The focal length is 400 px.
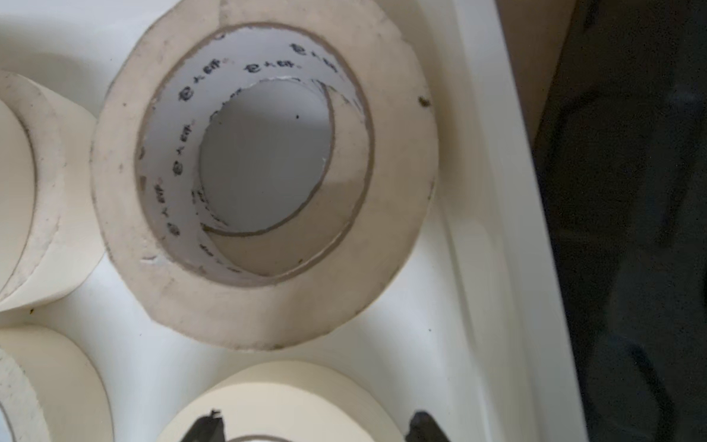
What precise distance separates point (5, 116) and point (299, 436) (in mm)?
186

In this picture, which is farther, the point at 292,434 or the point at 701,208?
the point at 292,434

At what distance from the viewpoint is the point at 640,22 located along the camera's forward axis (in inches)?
4.75

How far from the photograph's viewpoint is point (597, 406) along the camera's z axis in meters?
0.107

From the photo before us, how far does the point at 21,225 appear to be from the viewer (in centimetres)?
16.5

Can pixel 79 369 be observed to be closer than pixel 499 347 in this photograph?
No

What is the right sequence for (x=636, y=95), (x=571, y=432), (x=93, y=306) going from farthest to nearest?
(x=93, y=306) → (x=636, y=95) → (x=571, y=432)

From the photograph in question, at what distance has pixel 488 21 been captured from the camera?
4.09 inches

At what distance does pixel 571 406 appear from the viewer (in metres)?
0.092

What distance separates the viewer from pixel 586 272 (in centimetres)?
11.1

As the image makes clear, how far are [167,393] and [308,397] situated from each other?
0.091 m

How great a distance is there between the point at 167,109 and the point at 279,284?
0.240ft

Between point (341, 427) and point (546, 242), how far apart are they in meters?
0.097

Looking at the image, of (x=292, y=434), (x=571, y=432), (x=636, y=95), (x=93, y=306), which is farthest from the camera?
(x=93, y=306)

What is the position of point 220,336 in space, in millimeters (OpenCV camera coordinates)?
(-42, 33, 120)

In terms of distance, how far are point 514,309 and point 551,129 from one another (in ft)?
0.229

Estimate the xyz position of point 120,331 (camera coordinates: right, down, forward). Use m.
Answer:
(-0.125, 0.055, 0.201)

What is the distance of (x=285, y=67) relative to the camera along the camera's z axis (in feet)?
0.508

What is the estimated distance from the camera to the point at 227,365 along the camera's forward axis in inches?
7.59

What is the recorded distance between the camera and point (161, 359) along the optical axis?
0.647ft

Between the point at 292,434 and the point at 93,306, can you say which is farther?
the point at 93,306

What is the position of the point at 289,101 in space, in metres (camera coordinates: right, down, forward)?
(-0.034, -0.057, 0.200)

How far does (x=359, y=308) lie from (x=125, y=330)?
5.98 inches
